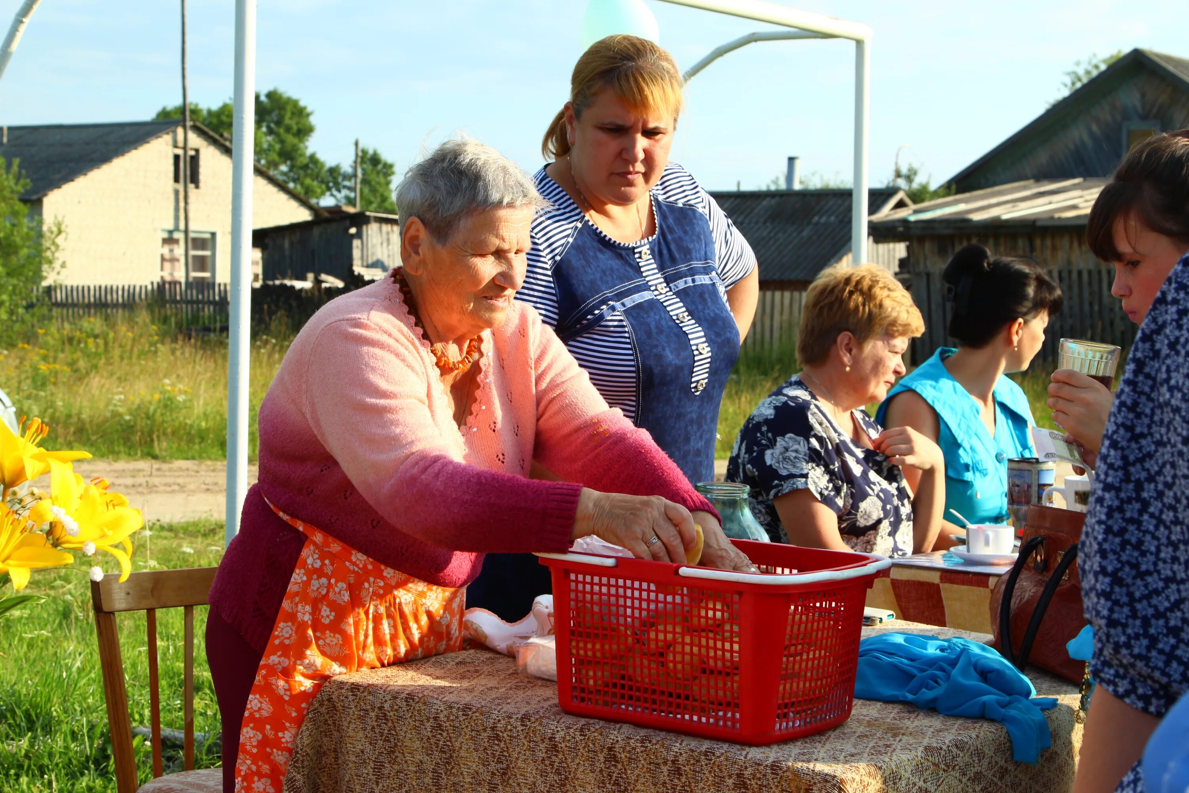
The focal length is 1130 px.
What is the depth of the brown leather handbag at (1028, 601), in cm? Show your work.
Edge pixels: (1039, 504), (1036, 665)
True size ~ 30.1 cm
Apparent size = sqrt((1039 - 1036)**2 + (665 - 504)**2) = 161 px
Depth = focal length * true size / apparent size = 1130 * 30.1 / 161 = 211.3 cm
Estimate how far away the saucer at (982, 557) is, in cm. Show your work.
Edge pixels: (949, 550), (1018, 555)
True size ~ 20.2 cm
Apparent size = sqrt((1018 - 949)**2 + (555 - 550)**2) = 69 px
Depth = focal length * true size / apparent size = 1130 * 20.2 / 69 = 330.8 cm
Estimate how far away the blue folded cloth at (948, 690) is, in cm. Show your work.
Edge pixels: (858, 651), (1049, 727)
True size ~ 34.3 cm
Apparent size = sqrt((1049 - 858)**2 + (727 - 651)**2) = 206 px
Depth = focal length * true size / apparent size = 1130 * 34.3 / 206 = 188.2 cm
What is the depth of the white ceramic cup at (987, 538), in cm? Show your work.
Edge pixels: (966, 538), (1014, 538)
True size ~ 14.0 cm
Apparent size = 1014 - 966 = 48 px
Depth = focal length * true size / apparent size = 1130 * 14.0 / 48 = 329.6 cm
